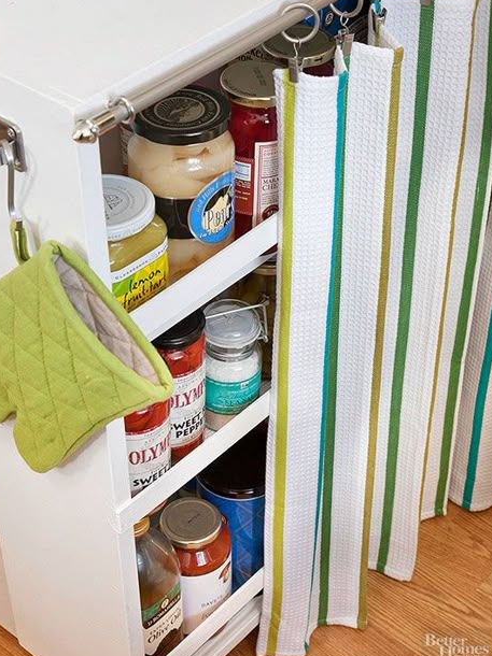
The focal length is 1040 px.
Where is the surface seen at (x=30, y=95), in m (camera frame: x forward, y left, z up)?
(0.85, 0.18, 0.19)

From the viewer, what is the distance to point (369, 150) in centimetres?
111

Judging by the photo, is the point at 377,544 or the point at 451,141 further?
the point at 377,544

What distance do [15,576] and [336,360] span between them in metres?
0.50

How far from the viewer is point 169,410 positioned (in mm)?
1135

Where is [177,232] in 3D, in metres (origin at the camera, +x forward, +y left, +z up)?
(1.06, 0.07, 0.10)

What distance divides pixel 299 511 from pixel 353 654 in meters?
0.30

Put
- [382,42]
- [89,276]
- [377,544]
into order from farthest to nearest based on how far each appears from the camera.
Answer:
[377,544]
[382,42]
[89,276]

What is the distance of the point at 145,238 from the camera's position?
100 centimetres

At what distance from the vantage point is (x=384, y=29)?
3.49 feet

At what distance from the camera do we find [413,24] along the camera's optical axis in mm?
1116

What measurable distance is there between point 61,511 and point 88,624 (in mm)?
187

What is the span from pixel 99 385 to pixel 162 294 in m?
0.13

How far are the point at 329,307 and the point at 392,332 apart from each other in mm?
172

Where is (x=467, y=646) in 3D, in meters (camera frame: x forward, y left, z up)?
(1.53, -0.33, -0.47)

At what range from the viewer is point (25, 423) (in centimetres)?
102

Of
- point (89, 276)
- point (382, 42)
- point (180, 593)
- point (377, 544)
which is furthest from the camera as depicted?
point (377, 544)

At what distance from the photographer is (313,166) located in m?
1.07

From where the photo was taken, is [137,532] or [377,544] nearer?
[137,532]

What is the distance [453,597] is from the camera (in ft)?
5.24

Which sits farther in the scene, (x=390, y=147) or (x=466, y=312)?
(x=466, y=312)

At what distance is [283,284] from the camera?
3.75 feet

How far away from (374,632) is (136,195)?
2.79 ft
